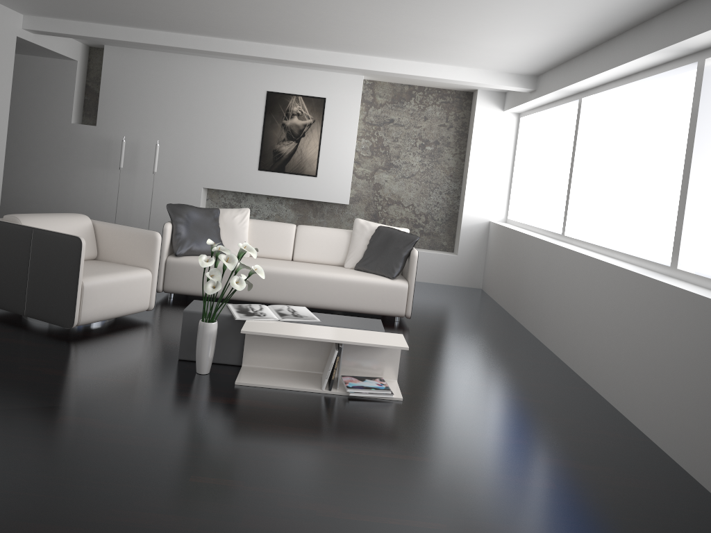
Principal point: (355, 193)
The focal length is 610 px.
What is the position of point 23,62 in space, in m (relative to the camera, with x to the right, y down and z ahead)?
(-4.15, -1.64, 7.63)

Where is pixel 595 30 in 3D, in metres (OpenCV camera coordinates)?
(1.73, -1.17, 4.42)

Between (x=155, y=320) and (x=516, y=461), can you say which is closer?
(x=516, y=461)

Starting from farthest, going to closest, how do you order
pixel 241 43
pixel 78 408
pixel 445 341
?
pixel 241 43, pixel 445 341, pixel 78 408

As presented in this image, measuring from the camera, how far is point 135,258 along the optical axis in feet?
15.4

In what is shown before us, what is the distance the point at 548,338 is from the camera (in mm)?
5169

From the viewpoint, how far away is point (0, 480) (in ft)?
7.41

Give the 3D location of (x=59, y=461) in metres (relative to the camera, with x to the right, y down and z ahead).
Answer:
(-1.18, 1.07, 2.44)

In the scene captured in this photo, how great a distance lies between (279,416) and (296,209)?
16.3 ft

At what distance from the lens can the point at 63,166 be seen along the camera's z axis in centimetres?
768

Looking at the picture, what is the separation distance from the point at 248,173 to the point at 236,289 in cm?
447

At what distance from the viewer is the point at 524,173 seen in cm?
773

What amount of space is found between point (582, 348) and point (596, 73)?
2.12 m

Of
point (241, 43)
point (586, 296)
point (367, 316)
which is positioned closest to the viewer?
point (586, 296)

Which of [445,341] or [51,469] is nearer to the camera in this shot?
[51,469]

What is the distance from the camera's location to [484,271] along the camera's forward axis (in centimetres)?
770

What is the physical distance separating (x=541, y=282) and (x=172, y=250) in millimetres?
3327

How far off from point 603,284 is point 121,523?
3.34 m

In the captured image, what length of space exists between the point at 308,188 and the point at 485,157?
227cm

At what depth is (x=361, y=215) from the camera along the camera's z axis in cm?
801

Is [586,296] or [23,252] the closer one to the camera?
[23,252]

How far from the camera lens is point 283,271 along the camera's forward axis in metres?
5.32

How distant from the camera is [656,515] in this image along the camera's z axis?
2.56 m
